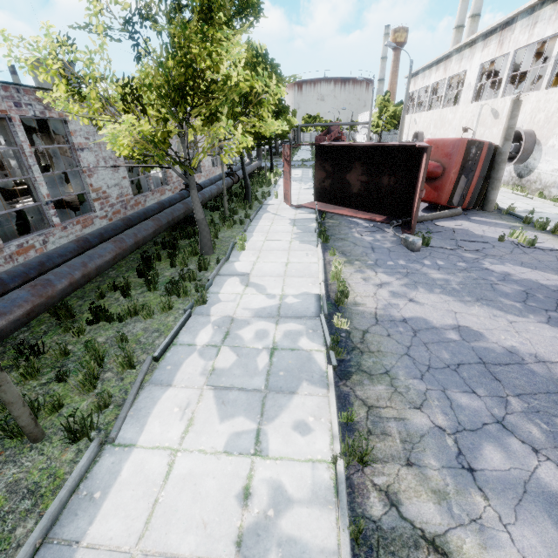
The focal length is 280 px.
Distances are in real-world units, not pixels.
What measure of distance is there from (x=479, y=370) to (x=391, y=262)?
4.39 metres

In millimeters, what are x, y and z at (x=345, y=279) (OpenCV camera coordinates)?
(1841, 12, 7699)

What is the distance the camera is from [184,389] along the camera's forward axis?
4.50 m

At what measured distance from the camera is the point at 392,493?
3.13 meters

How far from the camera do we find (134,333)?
229 inches

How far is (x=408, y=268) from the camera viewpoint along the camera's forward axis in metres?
8.16

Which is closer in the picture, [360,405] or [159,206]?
[360,405]

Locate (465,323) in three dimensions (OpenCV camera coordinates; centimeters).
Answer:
(389, 92, 583)

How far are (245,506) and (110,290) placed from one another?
20.9ft

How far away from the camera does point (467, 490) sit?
3.13 metres

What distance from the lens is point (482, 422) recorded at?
3854 mm

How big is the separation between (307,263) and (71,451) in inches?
267

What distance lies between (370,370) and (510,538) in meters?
2.33

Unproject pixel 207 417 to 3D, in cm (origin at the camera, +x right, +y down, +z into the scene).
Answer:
(-103, 200, 404)

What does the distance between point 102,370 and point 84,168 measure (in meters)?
8.75

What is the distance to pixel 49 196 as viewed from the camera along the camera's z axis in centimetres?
880

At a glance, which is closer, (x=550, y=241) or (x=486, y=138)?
(x=550, y=241)

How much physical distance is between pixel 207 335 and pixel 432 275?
6212 millimetres

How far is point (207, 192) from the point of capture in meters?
13.4

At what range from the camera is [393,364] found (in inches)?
191

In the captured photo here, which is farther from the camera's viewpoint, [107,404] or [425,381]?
[425,381]

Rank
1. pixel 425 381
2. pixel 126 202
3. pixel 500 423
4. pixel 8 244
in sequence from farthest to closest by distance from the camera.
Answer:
pixel 126 202, pixel 8 244, pixel 425 381, pixel 500 423

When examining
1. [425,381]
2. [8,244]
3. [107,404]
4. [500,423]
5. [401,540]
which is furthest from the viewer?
[8,244]
